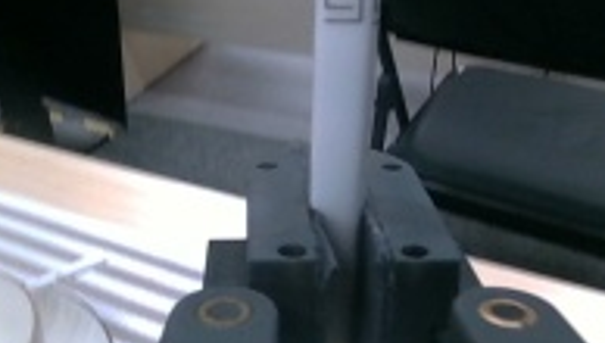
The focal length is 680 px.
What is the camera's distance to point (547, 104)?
112.1cm

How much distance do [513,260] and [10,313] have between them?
119.9cm

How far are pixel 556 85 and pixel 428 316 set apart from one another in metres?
1.18

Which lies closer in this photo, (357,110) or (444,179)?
(357,110)

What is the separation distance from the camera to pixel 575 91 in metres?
1.15

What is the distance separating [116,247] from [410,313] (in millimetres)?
460

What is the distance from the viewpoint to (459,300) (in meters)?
0.08

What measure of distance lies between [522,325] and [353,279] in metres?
0.03

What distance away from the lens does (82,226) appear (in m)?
0.53

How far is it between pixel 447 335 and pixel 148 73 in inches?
85.32

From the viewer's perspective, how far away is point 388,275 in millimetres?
77

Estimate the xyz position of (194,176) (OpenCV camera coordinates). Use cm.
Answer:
(-27.8, 1.1, 173.1)

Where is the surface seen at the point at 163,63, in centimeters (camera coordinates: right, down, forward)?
(-46.3, -35.9, 222.5)

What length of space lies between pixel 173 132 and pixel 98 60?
397 millimetres

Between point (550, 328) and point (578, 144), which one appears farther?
point (578, 144)

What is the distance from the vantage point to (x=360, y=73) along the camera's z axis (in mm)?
82

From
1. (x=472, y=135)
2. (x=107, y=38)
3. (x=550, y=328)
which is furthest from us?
(x=107, y=38)

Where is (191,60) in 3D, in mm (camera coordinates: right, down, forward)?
(-385, -384, 2319)

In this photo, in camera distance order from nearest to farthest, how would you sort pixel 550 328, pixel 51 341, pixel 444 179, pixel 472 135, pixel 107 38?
pixel 550 328, pixel 51 341, pixel 444 179, pixel 472 135, pixel 107 38

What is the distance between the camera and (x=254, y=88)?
2.13 meters

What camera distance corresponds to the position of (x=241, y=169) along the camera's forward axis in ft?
5.76

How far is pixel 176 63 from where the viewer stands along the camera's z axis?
2.29 meters

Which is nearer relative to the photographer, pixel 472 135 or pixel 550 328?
pixel 550 328
